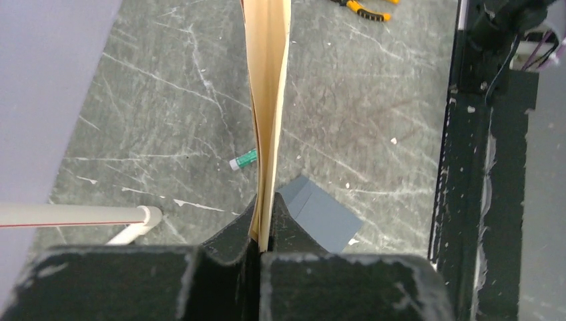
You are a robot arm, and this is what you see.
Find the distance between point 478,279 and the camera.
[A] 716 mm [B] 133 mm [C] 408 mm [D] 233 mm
[C] 408 mm

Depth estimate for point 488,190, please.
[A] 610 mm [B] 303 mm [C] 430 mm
[C] 430 mm

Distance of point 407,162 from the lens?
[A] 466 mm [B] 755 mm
[A] 466 mm

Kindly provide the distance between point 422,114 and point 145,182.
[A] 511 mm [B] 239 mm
[A] 511 mm

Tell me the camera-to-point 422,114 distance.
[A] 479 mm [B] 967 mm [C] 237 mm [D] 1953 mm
[A] 479 mm

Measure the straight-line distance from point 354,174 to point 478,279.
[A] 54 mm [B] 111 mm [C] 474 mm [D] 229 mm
[D] 229 mm

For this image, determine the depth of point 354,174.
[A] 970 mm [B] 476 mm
[B] 476 mm

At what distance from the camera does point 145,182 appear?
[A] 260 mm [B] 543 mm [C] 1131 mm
[B] 543 mm

